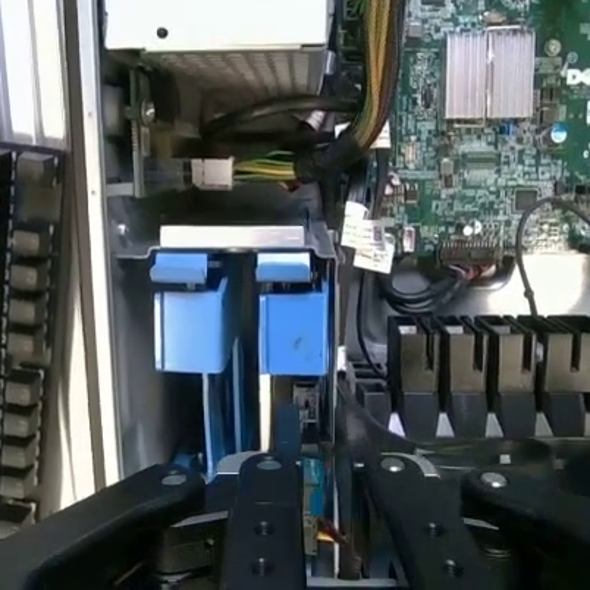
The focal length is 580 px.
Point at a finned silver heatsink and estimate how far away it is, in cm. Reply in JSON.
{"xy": [489, 65], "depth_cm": 29.2}
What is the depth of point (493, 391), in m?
0.247
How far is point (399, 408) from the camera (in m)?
0.250
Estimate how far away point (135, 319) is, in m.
0.202
